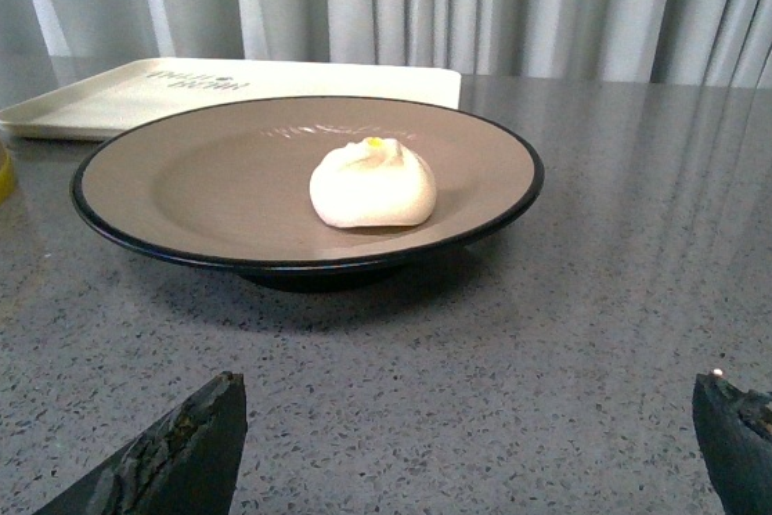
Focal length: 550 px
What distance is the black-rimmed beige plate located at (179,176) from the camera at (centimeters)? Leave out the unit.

29

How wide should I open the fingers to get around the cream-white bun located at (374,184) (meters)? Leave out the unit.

0.04

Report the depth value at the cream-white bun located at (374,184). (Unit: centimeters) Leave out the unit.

25

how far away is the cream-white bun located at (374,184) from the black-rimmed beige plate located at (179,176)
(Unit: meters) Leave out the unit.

0.12

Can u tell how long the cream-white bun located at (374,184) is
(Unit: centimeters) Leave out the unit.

6

